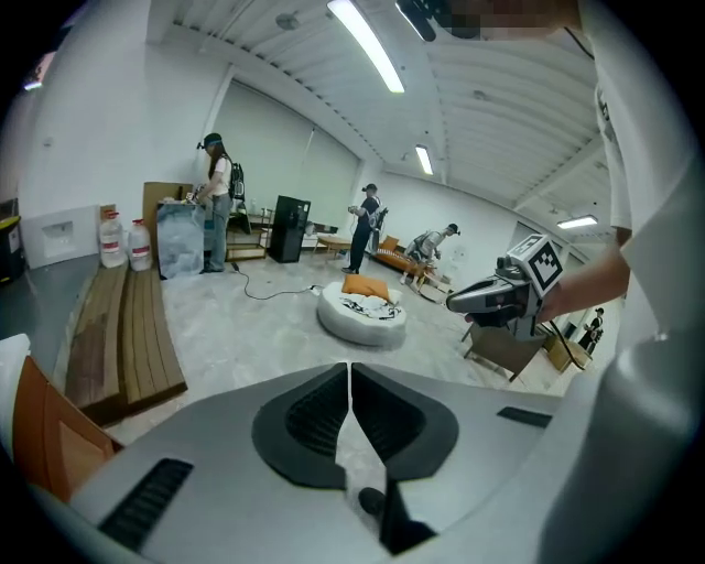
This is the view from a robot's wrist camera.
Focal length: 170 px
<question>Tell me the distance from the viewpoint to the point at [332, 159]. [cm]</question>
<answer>Roughly 330.4 centimeters from the viewpoint.</answer>
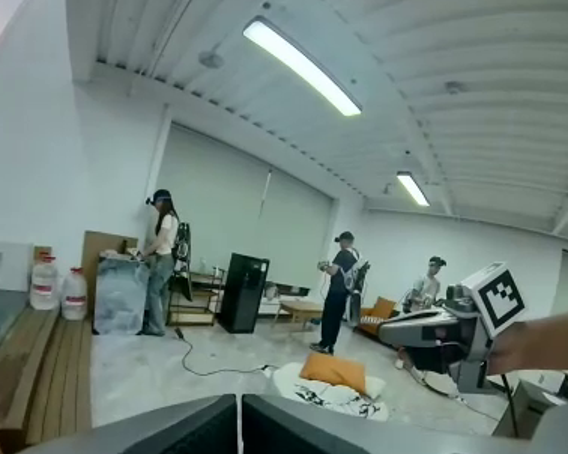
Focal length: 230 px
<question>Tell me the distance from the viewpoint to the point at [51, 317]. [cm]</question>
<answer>Roughly 125.7 centimeters from the viewpoint.</answer>
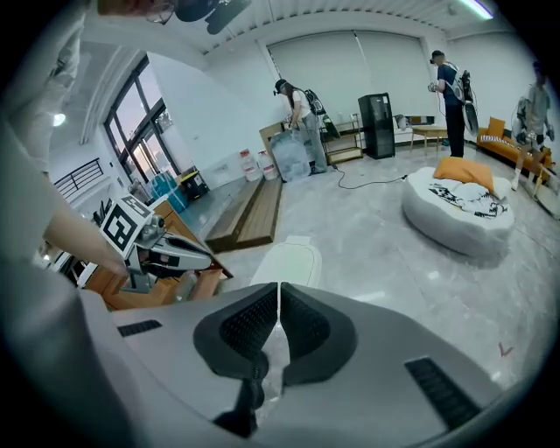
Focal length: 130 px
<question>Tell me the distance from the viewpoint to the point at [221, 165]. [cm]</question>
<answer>Roughly 261.5 centimeters from the viewpoint.</answer>
